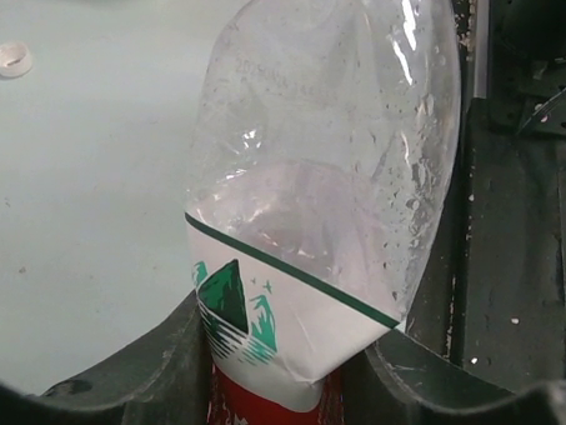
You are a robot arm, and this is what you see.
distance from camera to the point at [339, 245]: 10.0 cm.
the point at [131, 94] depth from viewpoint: 40.2 cm.
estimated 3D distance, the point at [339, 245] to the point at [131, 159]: 29.7 cm.
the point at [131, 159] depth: 36.6 cm.
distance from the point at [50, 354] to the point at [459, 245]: 26.9 cm.
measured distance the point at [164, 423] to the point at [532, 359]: 27.0 cm.
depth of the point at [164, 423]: 7.5 cm.
